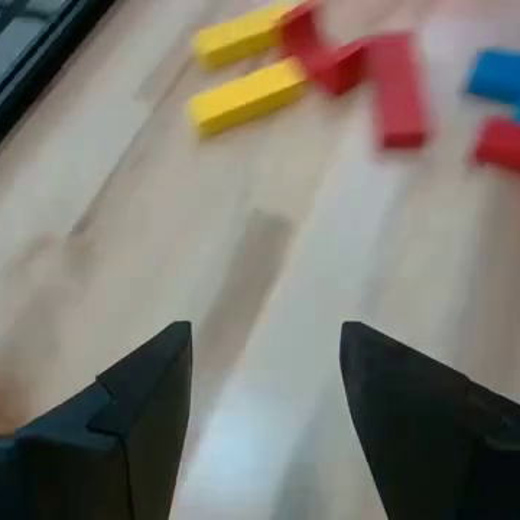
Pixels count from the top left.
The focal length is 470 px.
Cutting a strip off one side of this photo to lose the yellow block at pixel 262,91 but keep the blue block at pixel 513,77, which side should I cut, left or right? Left.
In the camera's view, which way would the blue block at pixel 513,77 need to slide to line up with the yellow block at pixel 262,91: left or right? Left.
